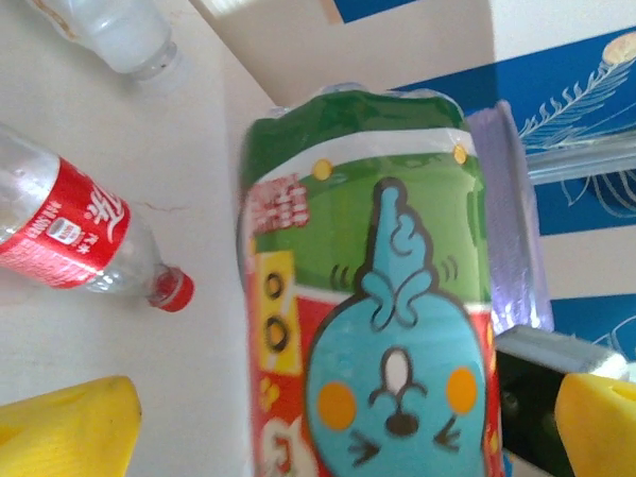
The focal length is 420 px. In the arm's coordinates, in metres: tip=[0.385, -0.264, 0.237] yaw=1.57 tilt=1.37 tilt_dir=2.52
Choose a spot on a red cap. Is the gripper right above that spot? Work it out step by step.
Red cap: at (173, 290)
Spot straight below the gripper: left of the image
Gap right in the image ≈ 0.120 m
Gap up in the image ≈ 0.091 m
Image right, in the arm's axes = (cos(yaw), sin(yaw)) = (cos(1.57), sin(1.57)) = (0.001, 1.000)
Image up, in the arm's axes = (-sin(yaw), cos(yaw)) = (-1.000, 0.001)
Move = gap right · image right + gap up · image up = 0.120 · (0.001, 1.000) + 0.091 · (-1.000, 0.001) = (-0.091, 0.120) m
Target = tip + move = (0.385, -0.264) + (-0.091, 0.120) = (0.294, -0.144) m
Distance to move = √((-0.091)² + 0.120²) = 0.151 m
Lined up (within 0.02 m)? 0.151 ≥ 0.02, so no
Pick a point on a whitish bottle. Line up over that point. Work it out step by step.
Whitish bottle: at (117, 24)
Spot straight below the gripper: left of the image
Gap right in the image ≈ 0.015 m
Gap up in the image ≈ 0.228 m
Image right, in the arm's axes = (cos(yaw), sin(yaw)) = (cos(1.57), sin(1.57)) = (0.001, 1.000)
Image up, in the arm's axes = (-sin(yaw), cos(yaw)) = (-1.000, 0.001)
Move = gap right · image right + gap up · image up = 0.015 · (0.001, 1.000) + 0.228 · (-1.000, 0.001) = (-0.228, 0.015) m
Target = tip + move = (0.385, -0.264) + (-0.228, 0.015) = (0.157, -0.249) m
Distance to move = √((-0.228)² + 0.015²) = 0.228 m
Already lined up (within 0.02 m)? 0.228 ≥ 0.02, so no
